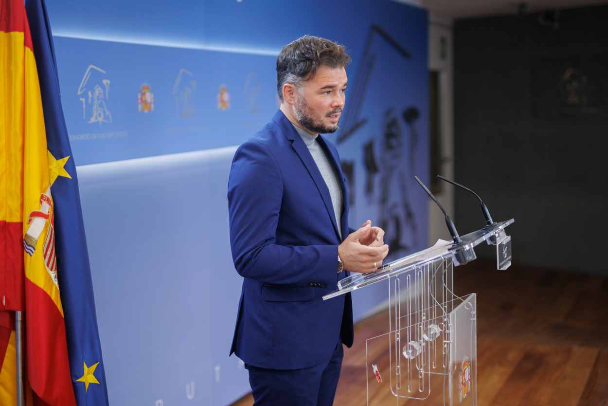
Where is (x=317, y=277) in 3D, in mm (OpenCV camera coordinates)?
(35, 197, 1749)

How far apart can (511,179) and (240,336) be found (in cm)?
551

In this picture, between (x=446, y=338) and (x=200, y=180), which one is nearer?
(x=446, y=338)

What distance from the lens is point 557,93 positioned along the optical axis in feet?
21.4

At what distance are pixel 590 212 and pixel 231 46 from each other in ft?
14.9

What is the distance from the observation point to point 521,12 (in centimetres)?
606

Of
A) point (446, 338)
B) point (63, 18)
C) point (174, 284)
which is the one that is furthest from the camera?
point (174, 284)

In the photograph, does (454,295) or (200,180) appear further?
(200,180)

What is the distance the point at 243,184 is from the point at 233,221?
4.1 inches

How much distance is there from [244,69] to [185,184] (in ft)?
2.46

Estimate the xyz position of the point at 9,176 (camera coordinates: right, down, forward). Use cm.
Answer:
(-84, -8, 190)

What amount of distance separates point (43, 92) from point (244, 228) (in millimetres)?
762

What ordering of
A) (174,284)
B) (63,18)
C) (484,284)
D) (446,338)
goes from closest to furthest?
(446,338) < (63,18) < (174,284) < (484,284)

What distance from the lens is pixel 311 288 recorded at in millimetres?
1857

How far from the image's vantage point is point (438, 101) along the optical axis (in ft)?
22.8

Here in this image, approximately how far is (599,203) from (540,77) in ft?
4.46

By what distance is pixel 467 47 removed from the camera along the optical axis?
6.96 meters

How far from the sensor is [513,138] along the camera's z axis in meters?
6.82

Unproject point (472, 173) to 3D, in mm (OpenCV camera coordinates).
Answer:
(1810, -316, 7125)

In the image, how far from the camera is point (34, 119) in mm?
1893

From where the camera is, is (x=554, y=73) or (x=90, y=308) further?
(x=554, y=73)

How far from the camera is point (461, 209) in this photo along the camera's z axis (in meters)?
7.27

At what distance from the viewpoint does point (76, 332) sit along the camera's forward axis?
2029 millimetres
